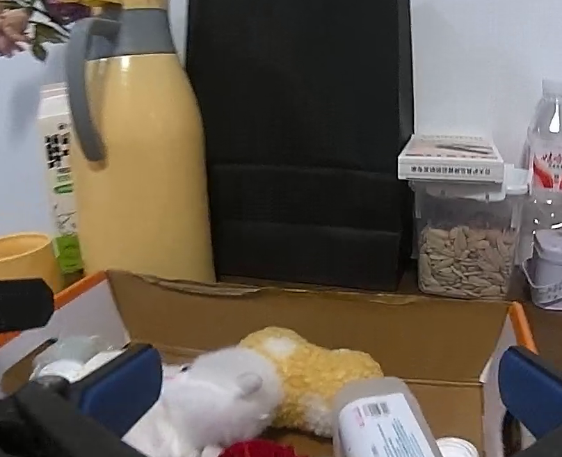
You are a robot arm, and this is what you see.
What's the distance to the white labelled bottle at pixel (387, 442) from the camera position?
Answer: About 8.2 in
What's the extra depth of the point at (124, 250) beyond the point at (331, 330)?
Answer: About 4.1 in
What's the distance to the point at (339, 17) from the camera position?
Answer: About 19.2 in
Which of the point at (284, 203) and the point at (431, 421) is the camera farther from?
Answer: The point at (284, 203)
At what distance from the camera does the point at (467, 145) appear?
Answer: About 19.7 in
